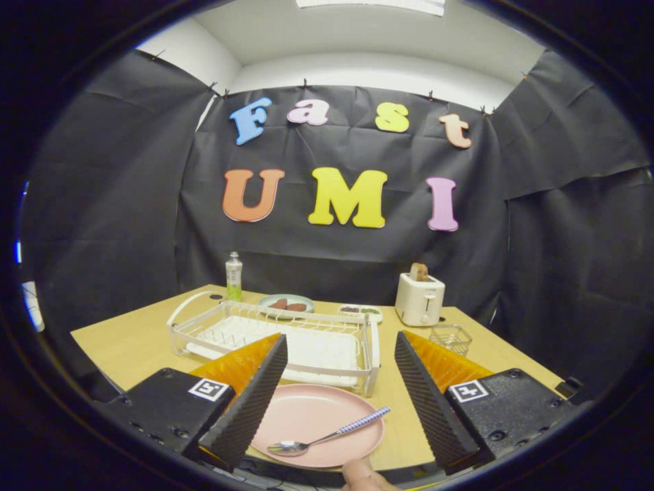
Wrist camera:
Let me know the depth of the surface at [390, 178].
98.5 cm, roughly.
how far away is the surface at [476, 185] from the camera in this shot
93.5 cm from the camera.
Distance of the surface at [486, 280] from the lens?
Somewhere near 90.3 cm.
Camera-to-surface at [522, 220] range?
About 75.2 cm from the camera.
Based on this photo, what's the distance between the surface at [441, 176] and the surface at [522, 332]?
Roughly 98.4 cm in a straight line.
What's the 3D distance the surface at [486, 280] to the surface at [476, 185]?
Straight line: 59.0 cm.
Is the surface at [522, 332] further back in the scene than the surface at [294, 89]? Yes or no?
No.
